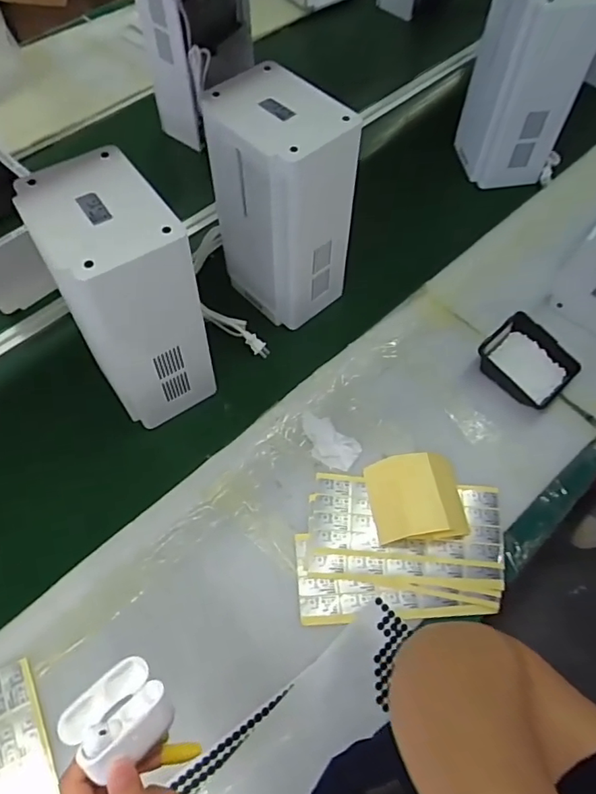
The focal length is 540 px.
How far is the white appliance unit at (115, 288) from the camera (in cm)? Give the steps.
Edges: (66, 160), (195, 405)
Physical size: about 39.2 cm
Size in pixels = sqrt((195 - 66)^2 + (405 - 160)^2) = 277 px
Depth = focal length * physical size / size in pixels = 540 * 39.2 / 277 = 76.4 cm
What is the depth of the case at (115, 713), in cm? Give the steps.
Edges: (75, 760), (164, 687)
Physical size: about 7.2 cm
Size in pixels = sqrt((164 - 75)^2 + (760 - 687)^2) = 115 px
Depth = focal length * physical size / size in pixels = 540 * 7.2 / 115 = 33.8 cm
